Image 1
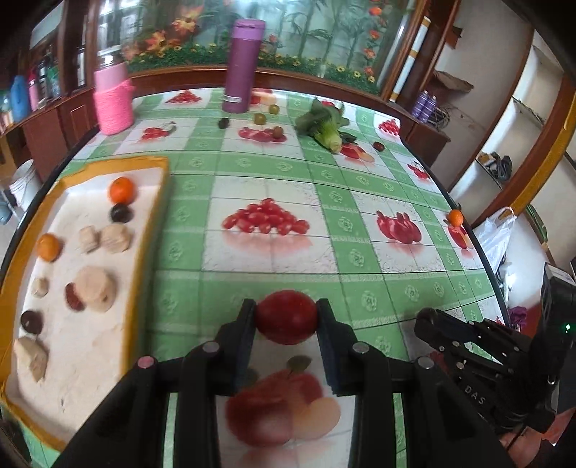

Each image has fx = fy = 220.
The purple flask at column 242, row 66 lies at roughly 32.0 centimetres from the camera.
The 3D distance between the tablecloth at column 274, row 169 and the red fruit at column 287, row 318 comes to 24.8 centimetres.
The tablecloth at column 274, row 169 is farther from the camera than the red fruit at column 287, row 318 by 20.1 centimetres.
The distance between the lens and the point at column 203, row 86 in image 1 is 87.5 centimetres.
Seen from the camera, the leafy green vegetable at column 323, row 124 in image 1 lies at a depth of 35.8 centimetres.
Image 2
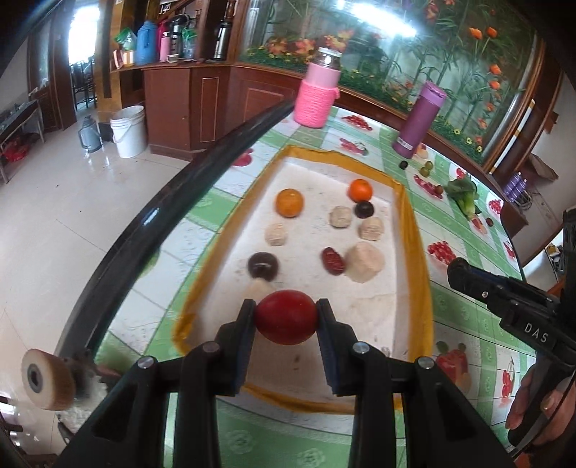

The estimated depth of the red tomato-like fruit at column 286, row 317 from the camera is 10.0 centimetres.
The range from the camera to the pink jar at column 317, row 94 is 36.0 centimetres.
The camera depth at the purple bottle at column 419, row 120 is 39.3 centimetres.
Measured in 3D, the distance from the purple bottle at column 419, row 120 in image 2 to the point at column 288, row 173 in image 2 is 38.9 centimetres.
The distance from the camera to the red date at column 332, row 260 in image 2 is 21.3 centimetres.
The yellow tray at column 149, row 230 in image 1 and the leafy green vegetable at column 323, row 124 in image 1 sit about 34.6 centimetres from each other.
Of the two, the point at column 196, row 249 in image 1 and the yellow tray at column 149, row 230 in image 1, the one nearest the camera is the yellow tray at column 149, row 230 in image 1.
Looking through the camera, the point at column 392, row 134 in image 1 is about 53.4 centimetres away.
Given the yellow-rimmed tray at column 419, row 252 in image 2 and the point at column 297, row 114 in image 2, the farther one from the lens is the point at column 297, row 114 in image 2.
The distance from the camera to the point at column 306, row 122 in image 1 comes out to 36.6 centimetres.
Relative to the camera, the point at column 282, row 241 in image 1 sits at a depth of 23.0 centimetres.
